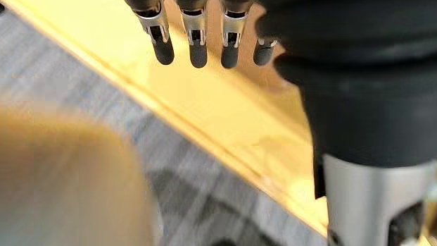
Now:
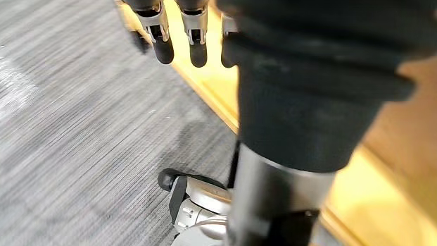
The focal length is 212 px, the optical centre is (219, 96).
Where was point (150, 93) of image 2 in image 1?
[29, 49]
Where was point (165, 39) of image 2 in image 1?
on the gripper
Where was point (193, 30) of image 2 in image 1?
on the gripper
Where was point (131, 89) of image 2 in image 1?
[2, 47]
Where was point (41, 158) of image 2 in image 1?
out of view
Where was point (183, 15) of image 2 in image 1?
on the gripper
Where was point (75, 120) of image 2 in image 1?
out of view
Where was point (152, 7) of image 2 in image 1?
on the gripper
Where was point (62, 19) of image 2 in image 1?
out of view
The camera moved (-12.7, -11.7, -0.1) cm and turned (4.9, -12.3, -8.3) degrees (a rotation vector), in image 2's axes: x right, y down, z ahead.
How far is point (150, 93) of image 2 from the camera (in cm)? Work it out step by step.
Match in image 1: (29, 49)
Lens distortion: small
With the camera's turn undone = (29, 49) rotated by (-4.9, 12.3, 8.3) degrees = (107, 53)
Shift in x = 107 − 150 = -43 px
Pixels from centre = 107 − 219 = -112 px
Depth = (focal length × move right − pixels from centre × move ahead) ÷ shift = (212 × (-12.7) − (-112) × (-0.1)) ÷ (-43) = (-2692.4 − 11.2) ÷ (-43) = -2703.6 ÷ (-43) = 62.9 cm
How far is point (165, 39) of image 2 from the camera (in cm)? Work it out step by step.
Match in image 1: it moves with the camera, so can't triangulate
Depth by eye ≈ 14.4 cm
